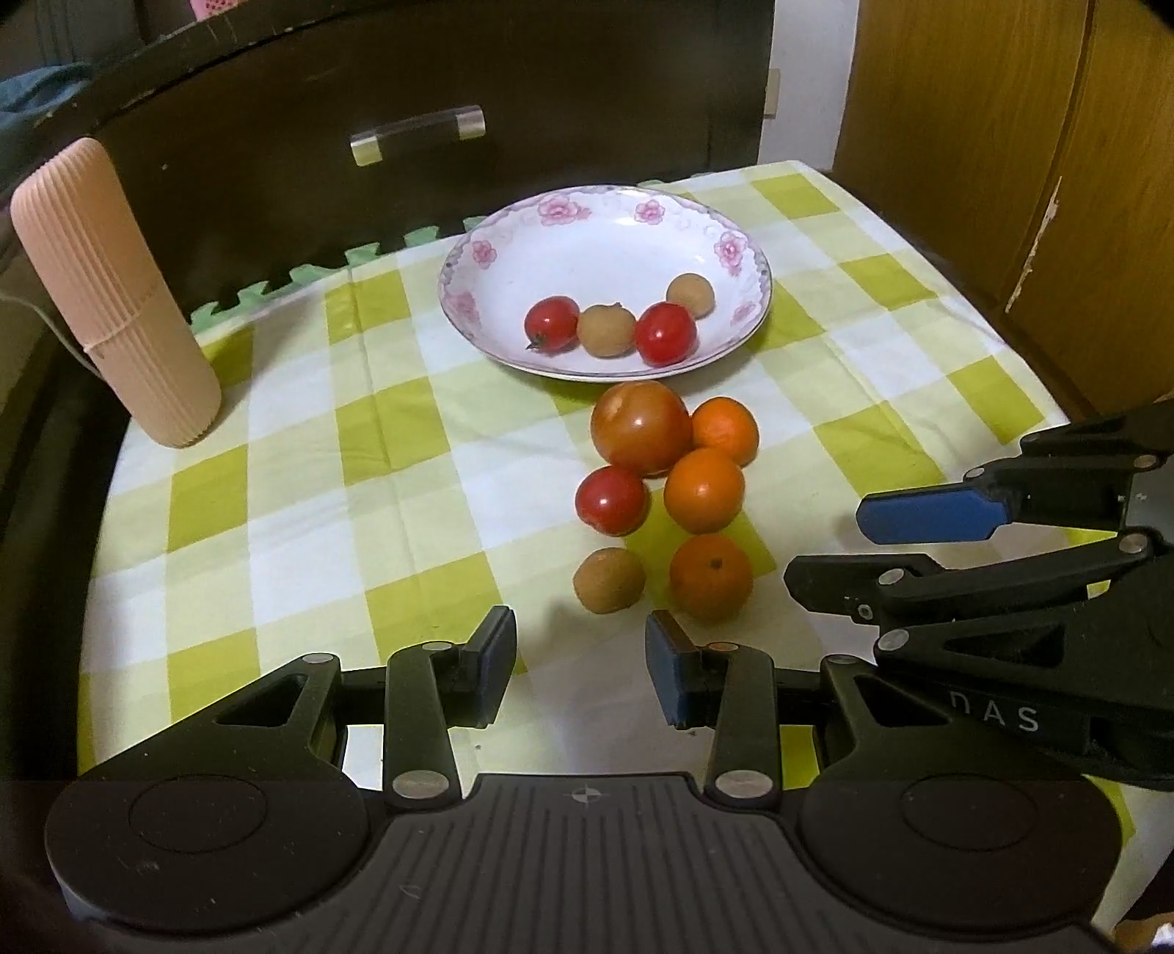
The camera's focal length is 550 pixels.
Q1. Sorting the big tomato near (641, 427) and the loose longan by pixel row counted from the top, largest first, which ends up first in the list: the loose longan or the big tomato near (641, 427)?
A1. The loose longan

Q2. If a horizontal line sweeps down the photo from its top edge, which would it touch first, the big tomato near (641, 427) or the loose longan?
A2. The big tomato

